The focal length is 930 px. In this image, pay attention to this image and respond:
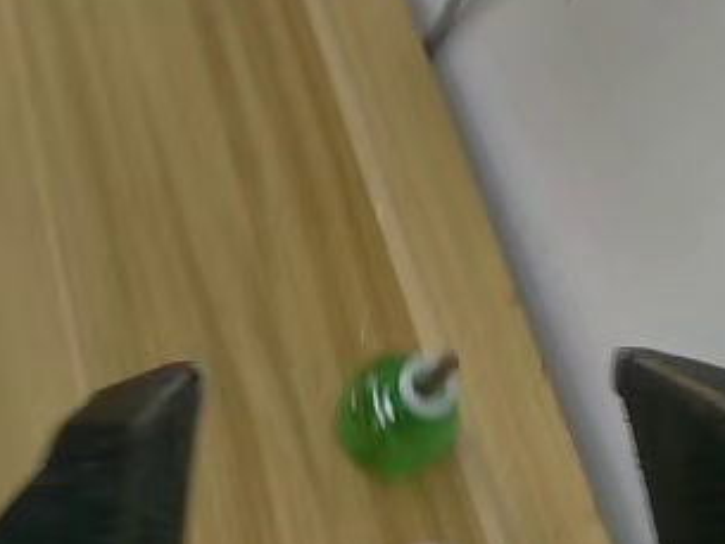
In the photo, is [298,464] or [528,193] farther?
[528,193]

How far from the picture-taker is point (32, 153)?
0.36m

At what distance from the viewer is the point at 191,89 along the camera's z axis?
1.285ft

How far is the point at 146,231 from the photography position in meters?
0.36

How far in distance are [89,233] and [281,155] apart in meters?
0.09

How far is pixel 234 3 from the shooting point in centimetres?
41.8

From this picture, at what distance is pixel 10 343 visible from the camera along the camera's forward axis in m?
0.32

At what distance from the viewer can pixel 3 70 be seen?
366 mm

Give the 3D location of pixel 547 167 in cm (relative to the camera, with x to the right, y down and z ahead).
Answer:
(8.7, -4.9, 44.4)

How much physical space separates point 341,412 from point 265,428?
0.101 ft

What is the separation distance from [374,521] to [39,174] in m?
0.18

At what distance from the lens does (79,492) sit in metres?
0.07

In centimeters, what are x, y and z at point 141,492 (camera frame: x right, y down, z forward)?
(-1.8, 1.8, 7.5)

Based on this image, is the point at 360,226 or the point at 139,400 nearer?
the point at 139,400

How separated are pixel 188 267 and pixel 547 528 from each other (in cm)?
17.5

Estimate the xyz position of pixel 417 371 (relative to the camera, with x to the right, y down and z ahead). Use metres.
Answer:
(0.020, 0.038, 0.355)

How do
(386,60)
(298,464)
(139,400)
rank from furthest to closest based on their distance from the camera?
(386,60), (298,464), (139,400)

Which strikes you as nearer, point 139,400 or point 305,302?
point 139,400

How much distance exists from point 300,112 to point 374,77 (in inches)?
1.72

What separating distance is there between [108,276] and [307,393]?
8.7 centimetres

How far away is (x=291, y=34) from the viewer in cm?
42.2

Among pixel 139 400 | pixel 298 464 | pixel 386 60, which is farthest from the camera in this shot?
pixel 386 60

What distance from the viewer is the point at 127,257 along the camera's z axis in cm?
35.2
